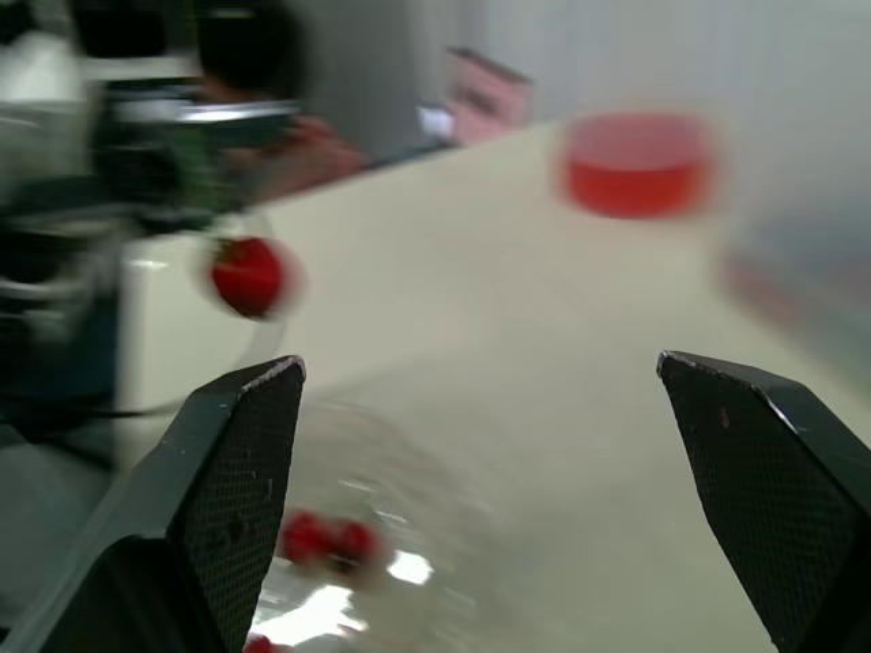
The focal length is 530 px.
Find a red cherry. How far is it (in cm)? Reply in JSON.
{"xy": [304, 533], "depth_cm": 32.4}
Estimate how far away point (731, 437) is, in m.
0.079
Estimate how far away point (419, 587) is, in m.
0.305
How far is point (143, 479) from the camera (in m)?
0.060
